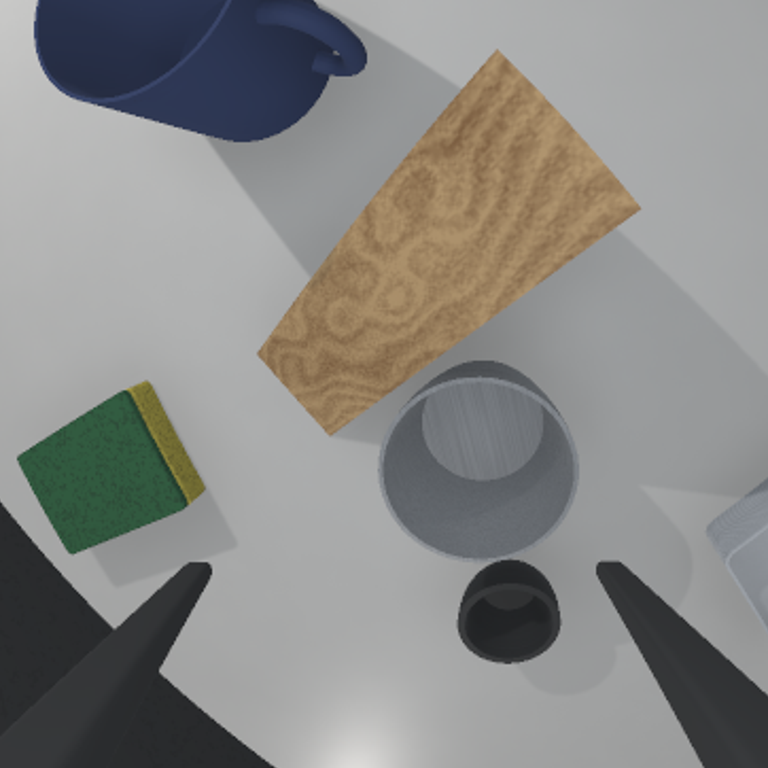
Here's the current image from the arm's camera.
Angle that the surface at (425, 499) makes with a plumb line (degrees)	6
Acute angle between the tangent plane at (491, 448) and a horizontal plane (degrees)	0
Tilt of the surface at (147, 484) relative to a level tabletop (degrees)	0
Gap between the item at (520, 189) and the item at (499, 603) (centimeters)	10.1
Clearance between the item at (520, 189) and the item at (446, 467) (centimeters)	0.6
